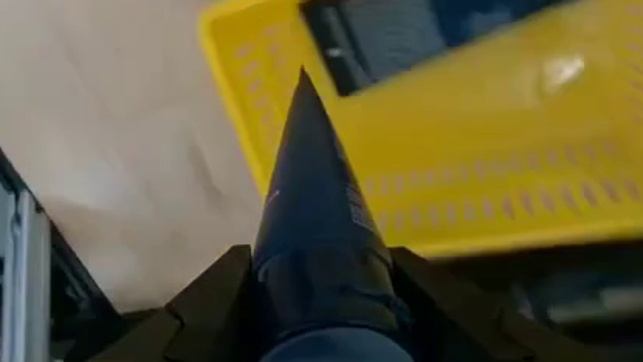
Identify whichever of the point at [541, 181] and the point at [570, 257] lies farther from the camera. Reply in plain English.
The point at [570, 257] is the more distant one.
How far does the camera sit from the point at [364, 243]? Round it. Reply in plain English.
Roughly 9 centimetres from the viewpoint.
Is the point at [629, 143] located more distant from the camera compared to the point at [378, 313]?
Yep
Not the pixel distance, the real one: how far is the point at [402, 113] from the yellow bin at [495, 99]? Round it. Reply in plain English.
About 4 centimetres apart.
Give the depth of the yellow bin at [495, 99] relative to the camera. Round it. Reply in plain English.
Around 22 centimetres.
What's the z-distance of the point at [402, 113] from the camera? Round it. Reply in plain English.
Approximately 23 centimetres.
